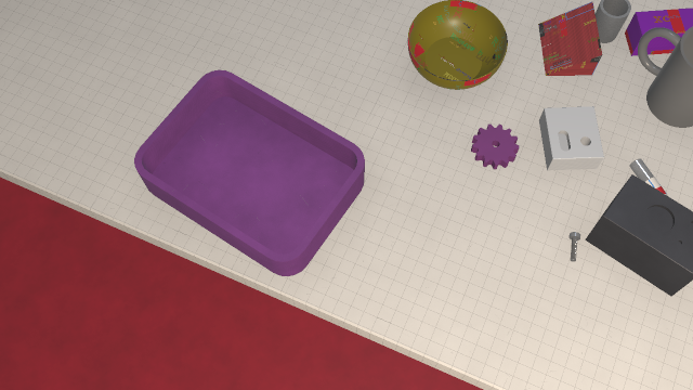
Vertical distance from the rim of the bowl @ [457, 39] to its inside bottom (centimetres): 4.0
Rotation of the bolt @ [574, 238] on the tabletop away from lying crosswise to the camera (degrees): 79
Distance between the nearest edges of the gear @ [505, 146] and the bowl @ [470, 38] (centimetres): 4.5
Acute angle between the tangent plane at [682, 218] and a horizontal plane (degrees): 0
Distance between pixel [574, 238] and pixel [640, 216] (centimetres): 7.5
